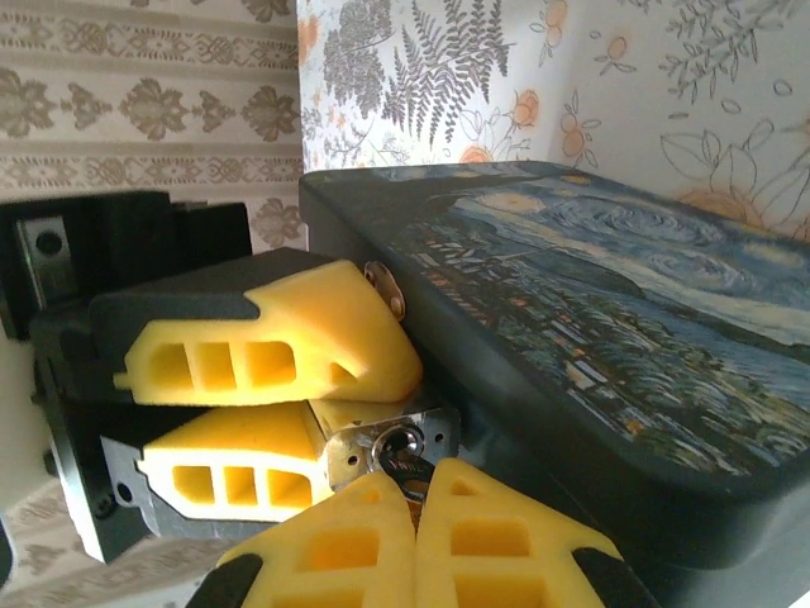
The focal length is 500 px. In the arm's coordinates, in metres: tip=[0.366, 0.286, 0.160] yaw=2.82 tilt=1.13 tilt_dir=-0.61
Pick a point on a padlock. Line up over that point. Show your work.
Padlock: pixel (382, 449)
Where the gripper would land: (485, 471)
Offset right in the image ≈ -0.012 m
Offset up in the image ≈ 0.003 m
Image right, in the arm's axes = (cos(yaw), sin(yaw)) = (cos(2.82), sin(2.82)) = (-0.949, 0.316)
Image up, in the arm's axes = (-sin(yaw), cos(yaw)) = (-0.316, -0.949)
Move = offset right * image right + offset up * image up = -0.012 * (-0.949, 0.316) + 0.003 * (-0.316, -0.949) = (0.010, -0.007) m
New position = tip + move = (0.366, 0.286) + (0.010, -0.007) = (0.376, 0.279) m
Distance to move = sqrt(0.010^2 + (-0.007)^2) = 0.012 m
Lined up to begin with (within 0.02 m)? 0.012 < 0.02, so yes
